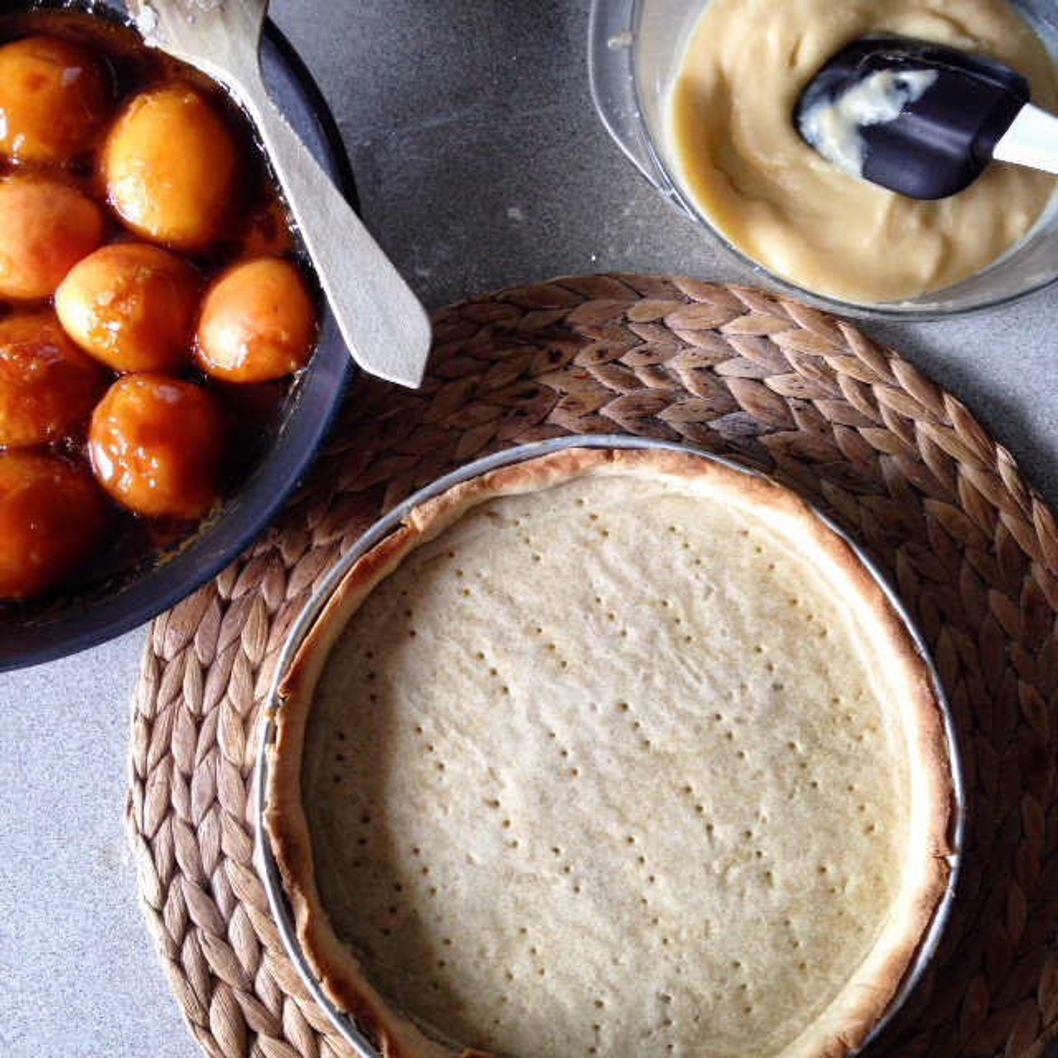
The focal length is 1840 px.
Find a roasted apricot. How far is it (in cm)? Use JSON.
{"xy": [172, 167], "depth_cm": 60.8}
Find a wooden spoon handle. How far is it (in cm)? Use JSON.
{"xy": [343, 252], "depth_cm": 59.7}
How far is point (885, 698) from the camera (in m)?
0.61
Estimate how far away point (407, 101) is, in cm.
67.8
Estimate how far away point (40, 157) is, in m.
0.62
